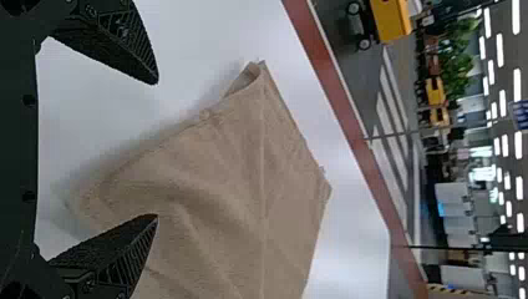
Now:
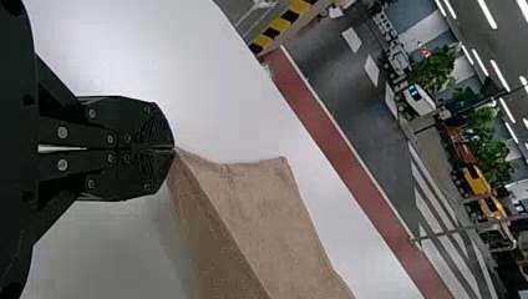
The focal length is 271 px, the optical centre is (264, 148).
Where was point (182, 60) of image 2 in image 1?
out of view
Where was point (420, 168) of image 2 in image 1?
[388, 75]
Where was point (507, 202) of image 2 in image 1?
[454, 114]
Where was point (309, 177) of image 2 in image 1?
[281, 58]
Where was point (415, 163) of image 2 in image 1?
[385, 70]
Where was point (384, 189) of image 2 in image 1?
[350, 91]
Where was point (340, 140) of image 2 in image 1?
[317, 34]
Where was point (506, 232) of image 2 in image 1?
[443, 139]
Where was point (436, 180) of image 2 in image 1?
[400, 87]
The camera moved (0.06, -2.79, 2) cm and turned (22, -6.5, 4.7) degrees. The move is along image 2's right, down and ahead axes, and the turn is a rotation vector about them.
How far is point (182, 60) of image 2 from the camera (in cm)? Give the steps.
Match in image 1: out of view, so can't triangulate
Depth by eye ≈ 38.9 cm
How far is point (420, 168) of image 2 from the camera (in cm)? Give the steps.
Match in image 1: (388, 75)
Lens distortion: small
Without the rotation = (388, 75) rotated by (-22, 6.5, -4.7) degrees = (420, 168)
Parallax in x = 420 − 420 = 0 px, too small to triangulate
Depth by eye ≈ 558.7 cm
